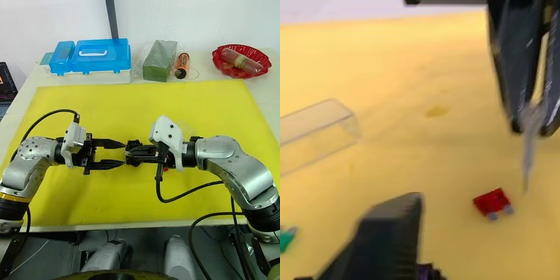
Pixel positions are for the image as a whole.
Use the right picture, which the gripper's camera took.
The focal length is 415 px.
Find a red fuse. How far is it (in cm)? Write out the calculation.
Location: (492, 201)
Edge pixels: (479, 211), (507, 198)
Apparent size = √((507 − 479)² + (211 − 198)²) = 31 px
Actual size ≈ 1.9 cm
Depth = focal length × actual size ÷ apparent size = 415 × 1.9 ÷ 31 = 25.4 cm
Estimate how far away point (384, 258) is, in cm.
6.8
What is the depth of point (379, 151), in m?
0.303
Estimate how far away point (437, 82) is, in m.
0.378
